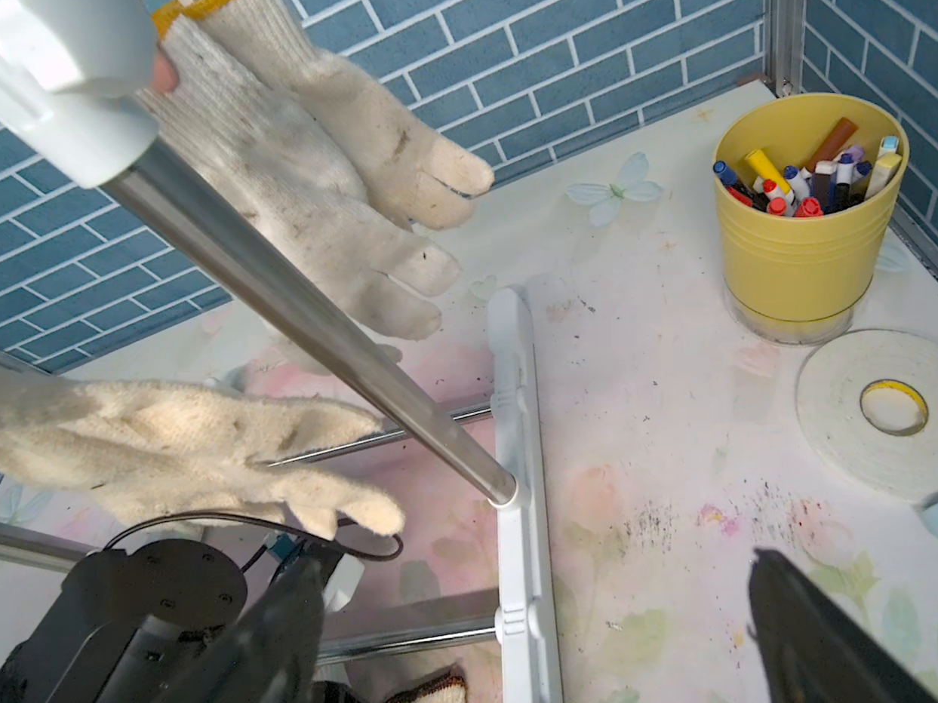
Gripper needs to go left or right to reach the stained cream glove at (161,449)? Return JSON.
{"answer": "left"}
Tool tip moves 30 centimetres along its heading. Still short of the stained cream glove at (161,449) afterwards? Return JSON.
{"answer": false}
